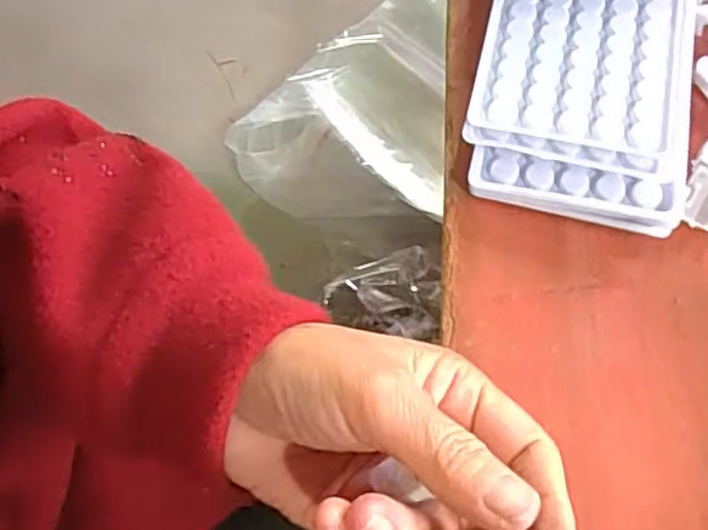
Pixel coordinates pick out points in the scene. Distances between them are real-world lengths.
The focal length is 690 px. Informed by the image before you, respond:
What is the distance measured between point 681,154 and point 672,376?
95 mm

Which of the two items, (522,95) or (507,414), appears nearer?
(507,414)

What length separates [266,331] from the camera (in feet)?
0.798

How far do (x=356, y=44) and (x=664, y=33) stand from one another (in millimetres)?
538

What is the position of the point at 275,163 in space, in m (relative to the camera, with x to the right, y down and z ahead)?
(-0.086, -0.116, 0.772)

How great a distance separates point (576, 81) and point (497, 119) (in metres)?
0.042

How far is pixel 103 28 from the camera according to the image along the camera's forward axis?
3.313 ft

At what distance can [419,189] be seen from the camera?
2.237 ft

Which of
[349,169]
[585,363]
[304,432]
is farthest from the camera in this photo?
[349,169]

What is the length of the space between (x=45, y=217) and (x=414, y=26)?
1.893 feet

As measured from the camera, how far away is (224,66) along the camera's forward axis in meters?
0.952

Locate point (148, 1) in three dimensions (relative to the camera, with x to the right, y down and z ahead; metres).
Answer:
(-0.299, -0.389, 1.006)

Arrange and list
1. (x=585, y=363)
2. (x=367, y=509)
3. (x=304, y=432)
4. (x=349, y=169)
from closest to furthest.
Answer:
(x=367, y=509) < (x=304, y=432) < (x=585, y=363) < (x=349, y=169)

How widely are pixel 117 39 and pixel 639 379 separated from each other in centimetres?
93.7

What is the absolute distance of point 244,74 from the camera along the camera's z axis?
37.79 inches

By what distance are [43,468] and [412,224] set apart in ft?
1.531

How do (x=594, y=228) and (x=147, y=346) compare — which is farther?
(x=594, y=228)

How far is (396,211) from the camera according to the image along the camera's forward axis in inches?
29.34

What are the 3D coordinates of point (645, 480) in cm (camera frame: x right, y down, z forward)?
(11.6, 8.4, 27.7)

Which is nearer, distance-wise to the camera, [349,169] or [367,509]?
[367,509]

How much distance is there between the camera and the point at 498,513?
8.02 inches

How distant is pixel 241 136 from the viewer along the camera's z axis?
30.33 inches

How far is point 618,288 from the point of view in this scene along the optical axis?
0.301 meters
